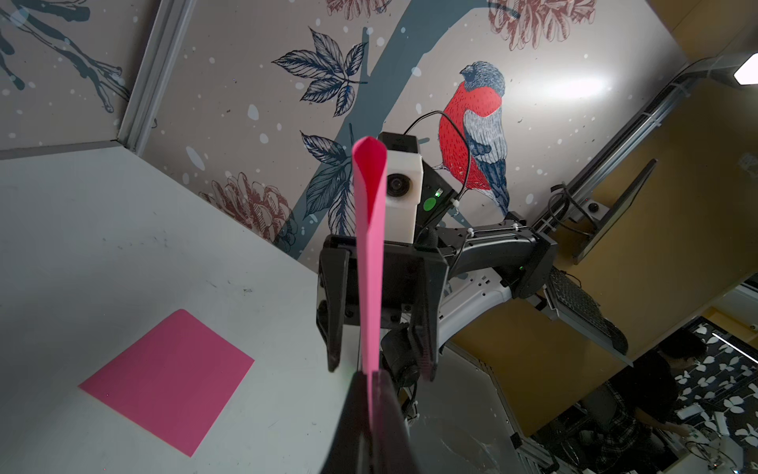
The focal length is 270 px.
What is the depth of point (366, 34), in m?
0.614
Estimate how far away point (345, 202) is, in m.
0.757
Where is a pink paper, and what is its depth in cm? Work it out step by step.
Pixel: (169, 382)
Edge pixels: (129, 347), (223, 408)
Apparent size = √((223 − 129)² + (408 − 347)²) = 112 px
True size ≈ 14.4 cm
Distance = focal length × true size / apparent size = 270 × 14.4 / 112 = 34.7 cm
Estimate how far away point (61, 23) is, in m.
0.470
